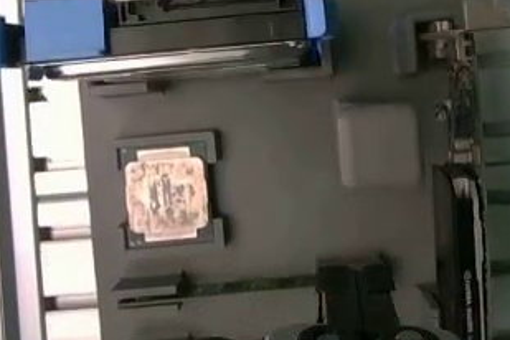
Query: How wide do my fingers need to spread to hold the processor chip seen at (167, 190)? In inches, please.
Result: I'd say 1.7 inches.
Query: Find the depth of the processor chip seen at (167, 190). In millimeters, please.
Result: The depth is 349 millimeters.
